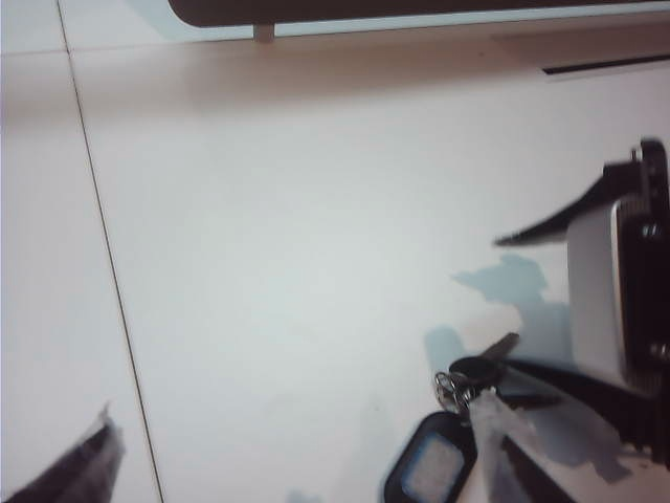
Reaching the fob located at <431, 472> means the fingers travel 5 centimetres to the right, 14 centimetres down and 10 centimetres forward.
